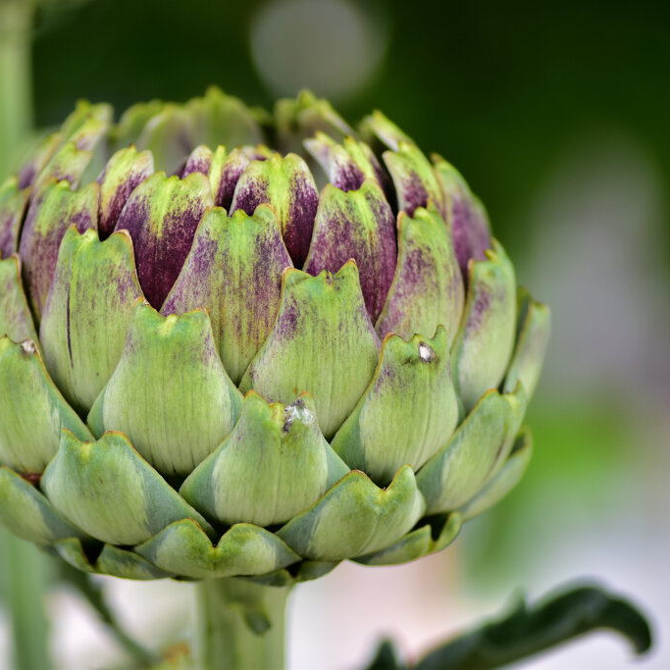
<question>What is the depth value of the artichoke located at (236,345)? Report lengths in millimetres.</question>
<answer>234 millimetres</answer>
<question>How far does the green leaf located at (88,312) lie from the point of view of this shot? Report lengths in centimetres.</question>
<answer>23.4 centimetres</answer>
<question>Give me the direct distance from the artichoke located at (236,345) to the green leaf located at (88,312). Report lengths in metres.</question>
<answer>0.024 metres</answer>
